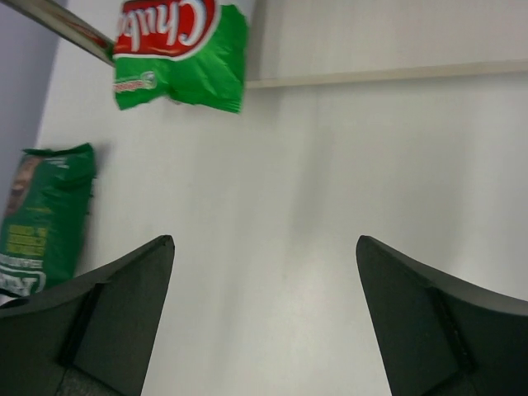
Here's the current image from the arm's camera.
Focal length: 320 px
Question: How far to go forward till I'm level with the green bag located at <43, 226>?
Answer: 17.8 centimetres

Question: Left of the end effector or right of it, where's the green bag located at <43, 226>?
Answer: left

